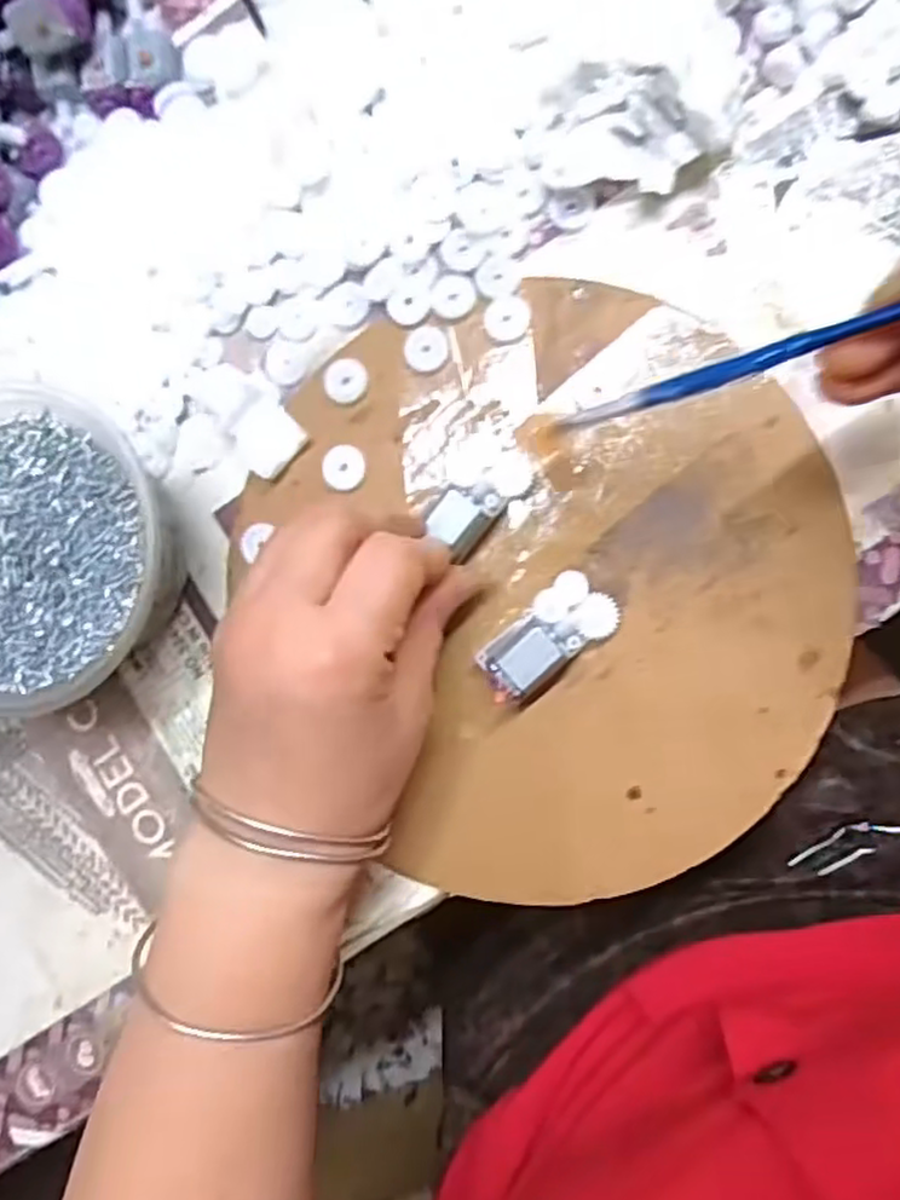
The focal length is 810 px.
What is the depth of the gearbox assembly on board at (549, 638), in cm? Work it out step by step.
Edges: (497, 692), (606, 594)
Actual span ≈ 5.3 cm
Span in the image = √((606 − 497)² + (692 − 594)²) = 147 px
Depth = focal length × actual span ÷ span in the image = 810 × 5.3 ÷ 147 = 29.2 cm
